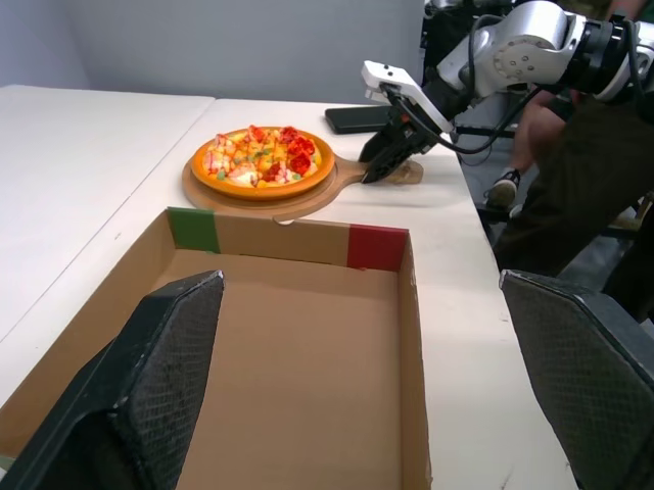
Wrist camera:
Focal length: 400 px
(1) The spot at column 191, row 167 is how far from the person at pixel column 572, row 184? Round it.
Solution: About 0.76 m
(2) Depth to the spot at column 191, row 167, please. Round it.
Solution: About 0.45 m
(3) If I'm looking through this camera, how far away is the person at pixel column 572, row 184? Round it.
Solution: About 0.83 m
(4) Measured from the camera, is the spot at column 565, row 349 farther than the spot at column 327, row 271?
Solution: No
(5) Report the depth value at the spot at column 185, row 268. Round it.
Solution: About 0.35 m
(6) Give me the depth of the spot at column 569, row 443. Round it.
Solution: About 0.07 m
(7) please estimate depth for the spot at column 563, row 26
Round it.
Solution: About 0.34 m
